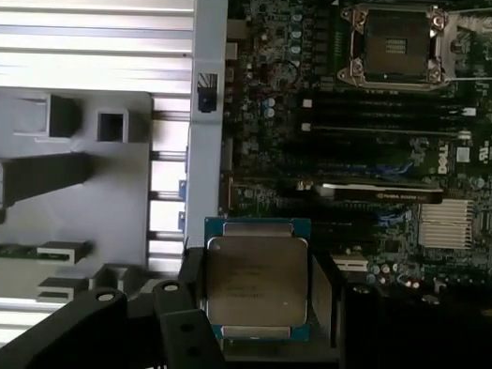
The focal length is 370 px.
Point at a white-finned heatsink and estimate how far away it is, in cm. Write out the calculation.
Position in the image: (445, 222)
Opposite edges: (420, 223), (471, 225)
Span in pixels = sqrt((471 - 420)**2 + (225 - 223)**2) = 51 px
Actual span ~ 4.8 cm
Distance = focal length * actual span / span in pixels = 370 * 4.8 / 51 = 34.8 cm
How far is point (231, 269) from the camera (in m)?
0.156
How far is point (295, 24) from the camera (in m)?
0.336
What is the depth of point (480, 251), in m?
0.340
